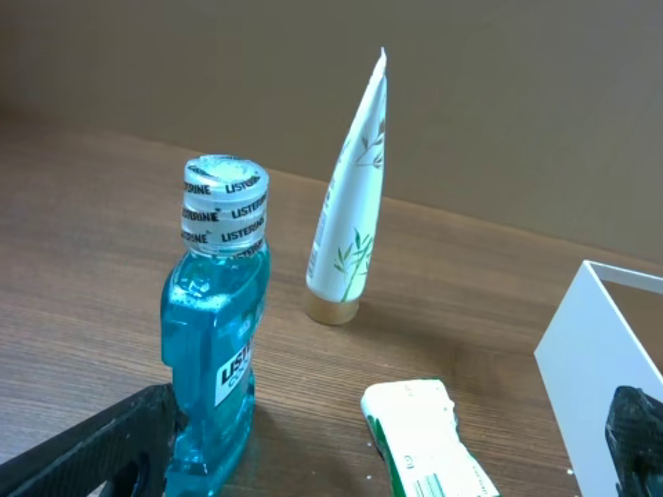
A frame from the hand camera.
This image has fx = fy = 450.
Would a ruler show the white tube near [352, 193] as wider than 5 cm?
No
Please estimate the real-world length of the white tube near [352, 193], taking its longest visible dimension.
Approx. 21.1 cm
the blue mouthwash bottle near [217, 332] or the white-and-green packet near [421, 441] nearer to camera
The blue mouthwash bottle
